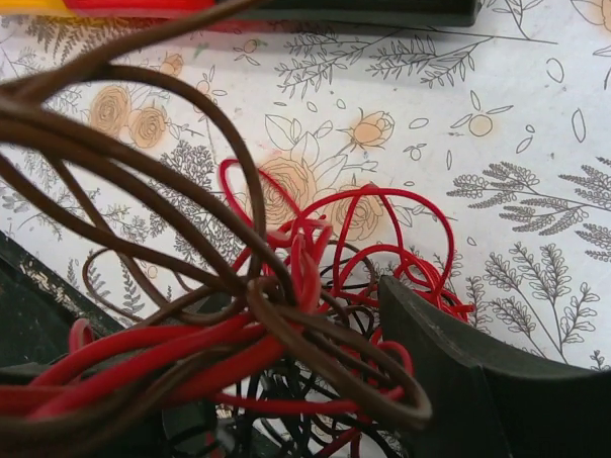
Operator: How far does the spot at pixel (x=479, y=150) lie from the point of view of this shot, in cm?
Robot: Around 16.4 cm
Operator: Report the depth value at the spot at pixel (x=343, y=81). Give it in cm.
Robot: Around 19.4 cm
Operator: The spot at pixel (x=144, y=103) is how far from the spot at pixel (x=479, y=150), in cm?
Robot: Around 20.1 cm
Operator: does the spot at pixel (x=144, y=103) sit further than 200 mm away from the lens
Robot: Yes
